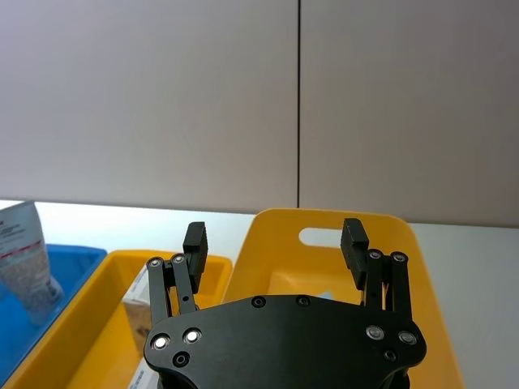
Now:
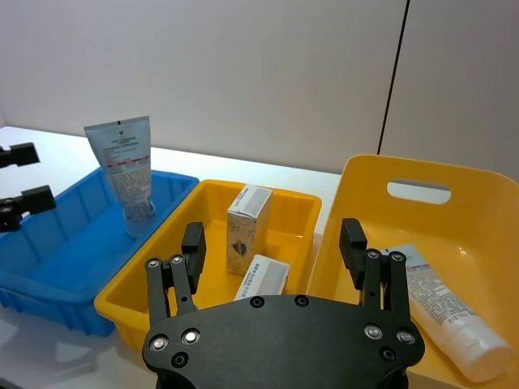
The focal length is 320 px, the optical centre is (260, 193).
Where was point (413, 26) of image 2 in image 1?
[305, 77]
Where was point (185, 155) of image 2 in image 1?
[106, 210]
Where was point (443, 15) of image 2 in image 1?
[330, 66]
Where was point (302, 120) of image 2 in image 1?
[218, 168]
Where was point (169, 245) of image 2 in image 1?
[70, 336]
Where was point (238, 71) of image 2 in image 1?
[146, 126]
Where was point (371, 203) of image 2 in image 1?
[286, 254]
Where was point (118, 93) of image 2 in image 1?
[25, 153]
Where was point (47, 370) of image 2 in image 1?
out of view
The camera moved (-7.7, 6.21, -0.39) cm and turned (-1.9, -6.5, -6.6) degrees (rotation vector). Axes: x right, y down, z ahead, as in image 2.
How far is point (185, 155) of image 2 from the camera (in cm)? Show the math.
Match in image 1: (106, 210)
Lens distortion: small
Corrected for the turn = (106, 210) rotated by (1.9, 6.5, 6.6) degrees = (148, 184)
Shift in x = 148 − 185 = -37 px
Pixels from centre = 148 − 260 = -112 px
Depth = (focal length × move right − pixels from centre × move ahead) ÷ shift = (320 × (-7.7) − (-112) × (-0.39)) ÷ (-37) = (-2464 − 43.68) ÷ (-37) = -2507.68 ÷ (-37) = 67.8 cm
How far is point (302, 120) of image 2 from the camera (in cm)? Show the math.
Match in image 1: (218, 168)
Lens distortion: small
Corrected for the turn = (218, 168) rotated by (1.9, 6.5, 6.6) degrees = (258, 155)
Shift in x = 258 − 302 = -44 px
Pixels from centre = 258 − 260 = -2 px
Depth = (focal length × move right − pixels from centre × move ahead) ÷ shift = (320 × (-7.7) − (-2) × (-0.39)) ÷ (-44) = (-2464 − 0.78) ÷ (-44) = -2464.78 ÷ (-44) = 56.0 cm
